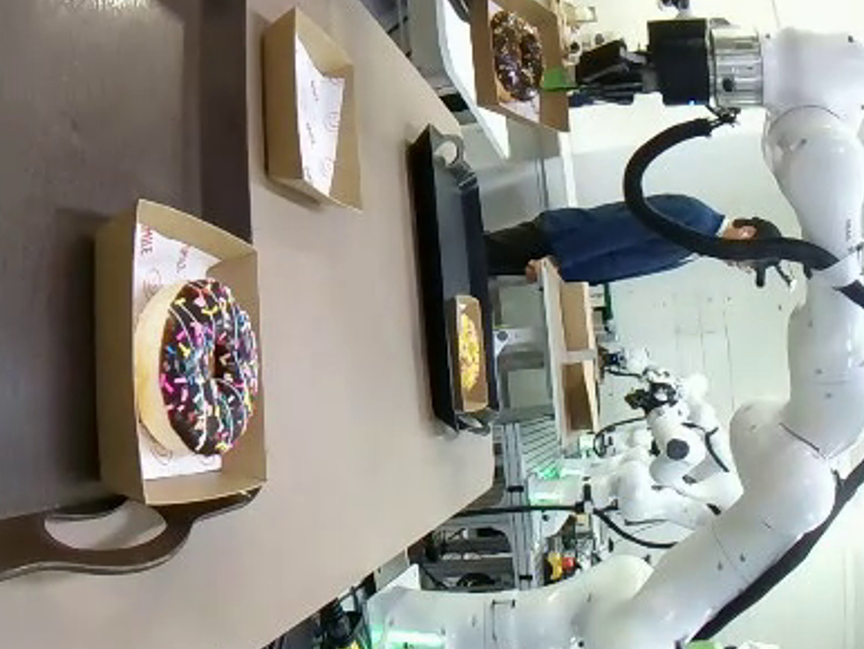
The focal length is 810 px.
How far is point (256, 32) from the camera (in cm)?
56.6
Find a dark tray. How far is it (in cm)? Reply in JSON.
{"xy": [442, 180], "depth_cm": 105.1}
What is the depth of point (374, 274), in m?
0.83
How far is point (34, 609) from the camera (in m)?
0.31
